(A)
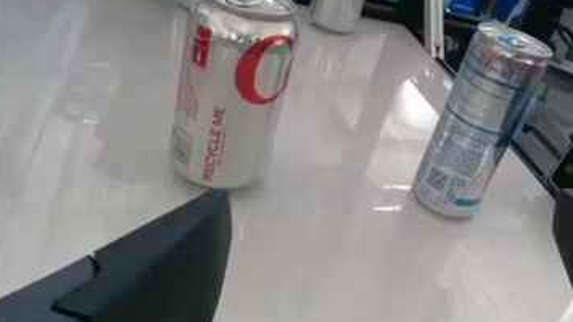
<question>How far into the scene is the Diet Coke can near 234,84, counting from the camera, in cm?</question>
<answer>29.5</answer>
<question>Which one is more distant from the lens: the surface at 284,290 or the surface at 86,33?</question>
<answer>surface at 86,33</answer>
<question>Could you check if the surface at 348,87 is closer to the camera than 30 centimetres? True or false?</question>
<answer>false</answer>
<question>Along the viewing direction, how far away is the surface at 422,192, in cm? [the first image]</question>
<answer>39.4</answer>
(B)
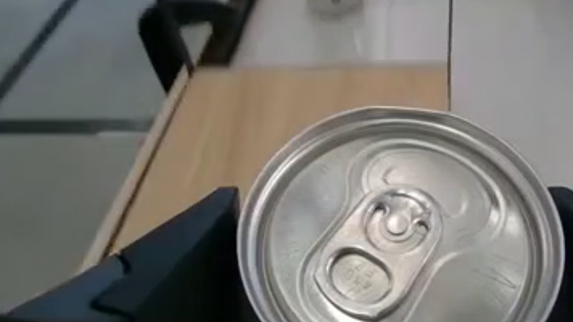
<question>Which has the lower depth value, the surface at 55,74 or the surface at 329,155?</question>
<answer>surface at 329,155</answer>
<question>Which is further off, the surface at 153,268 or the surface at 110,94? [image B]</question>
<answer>surface at 110,94</answer>
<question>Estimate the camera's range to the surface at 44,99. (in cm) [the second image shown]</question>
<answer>188.0</answer>
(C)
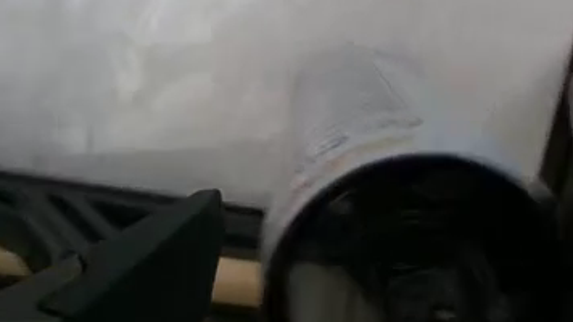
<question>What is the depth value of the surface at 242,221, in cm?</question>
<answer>31.7</answer>
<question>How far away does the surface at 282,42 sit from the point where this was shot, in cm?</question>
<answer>29.6</answer>
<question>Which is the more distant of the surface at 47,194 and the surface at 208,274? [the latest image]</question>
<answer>surface at 47,194</answer>
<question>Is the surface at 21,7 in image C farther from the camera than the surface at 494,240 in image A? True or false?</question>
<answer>false</answer>
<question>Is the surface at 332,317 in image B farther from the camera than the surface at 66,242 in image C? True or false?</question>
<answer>false</answer>
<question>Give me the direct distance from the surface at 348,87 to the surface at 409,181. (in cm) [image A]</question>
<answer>16.4</answer>
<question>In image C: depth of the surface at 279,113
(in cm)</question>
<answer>31.1</answer>
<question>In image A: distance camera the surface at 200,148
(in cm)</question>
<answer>32.8</answer>
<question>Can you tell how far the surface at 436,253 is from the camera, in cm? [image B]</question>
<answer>8.5</answer>
